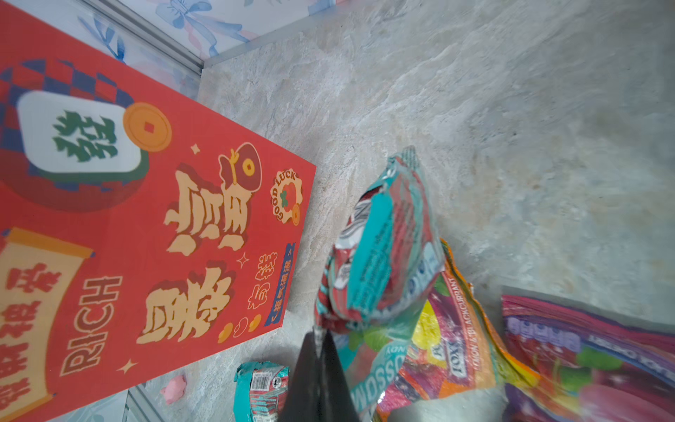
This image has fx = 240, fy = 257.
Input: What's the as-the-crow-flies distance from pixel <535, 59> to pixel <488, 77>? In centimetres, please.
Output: 3.5 centimetres
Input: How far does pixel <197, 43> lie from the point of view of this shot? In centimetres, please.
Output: 54.6 centimetres
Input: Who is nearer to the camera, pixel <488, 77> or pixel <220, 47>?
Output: Pixel <488, 77>
